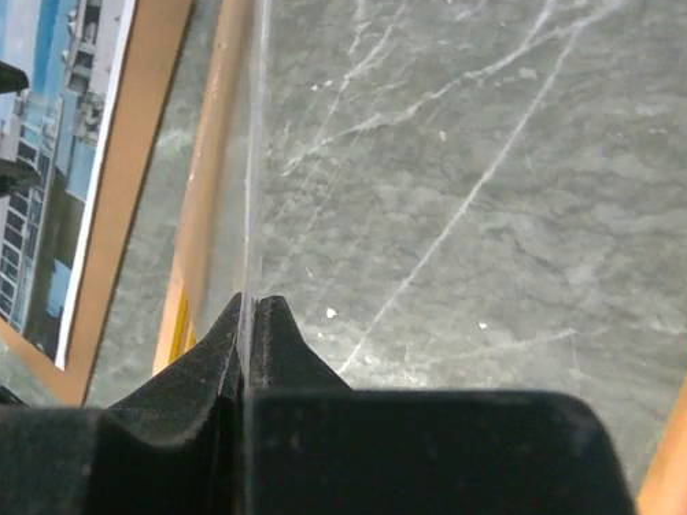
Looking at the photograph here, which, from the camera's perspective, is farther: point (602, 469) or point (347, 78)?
point (347, 78)

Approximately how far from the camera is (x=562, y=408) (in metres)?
0.04

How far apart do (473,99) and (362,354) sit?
6.54 inches

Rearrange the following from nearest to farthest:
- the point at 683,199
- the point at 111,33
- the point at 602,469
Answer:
the point at 602,469 → the point at 683,199 → the point at 111,33

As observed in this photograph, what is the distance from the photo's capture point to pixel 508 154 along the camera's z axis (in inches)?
12.79

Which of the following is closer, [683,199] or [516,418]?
[516,418]

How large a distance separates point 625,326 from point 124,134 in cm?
38.3

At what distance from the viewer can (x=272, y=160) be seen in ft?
1.32

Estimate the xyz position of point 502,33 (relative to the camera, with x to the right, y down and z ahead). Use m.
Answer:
(0.084, -0.119, 0.320)

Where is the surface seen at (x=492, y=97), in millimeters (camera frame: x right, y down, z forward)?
(79, -86, 326)

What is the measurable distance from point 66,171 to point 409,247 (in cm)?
33.7

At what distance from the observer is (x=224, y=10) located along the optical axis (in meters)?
0.41

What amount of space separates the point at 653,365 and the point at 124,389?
1.308 ft

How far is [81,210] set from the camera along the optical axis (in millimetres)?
507

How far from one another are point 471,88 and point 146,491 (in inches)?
12.58

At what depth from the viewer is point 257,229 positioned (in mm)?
412

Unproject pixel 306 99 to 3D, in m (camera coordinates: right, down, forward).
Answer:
(-0.025, -0.104, 0.386)

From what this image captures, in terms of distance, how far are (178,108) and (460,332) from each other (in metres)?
0.27

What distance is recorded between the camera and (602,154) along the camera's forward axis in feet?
0.99

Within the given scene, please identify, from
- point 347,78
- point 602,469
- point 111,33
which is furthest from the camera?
point 111,33

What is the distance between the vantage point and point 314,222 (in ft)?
1.28

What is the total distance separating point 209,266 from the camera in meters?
0.44

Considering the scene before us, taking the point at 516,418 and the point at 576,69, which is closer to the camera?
the point at 516,418
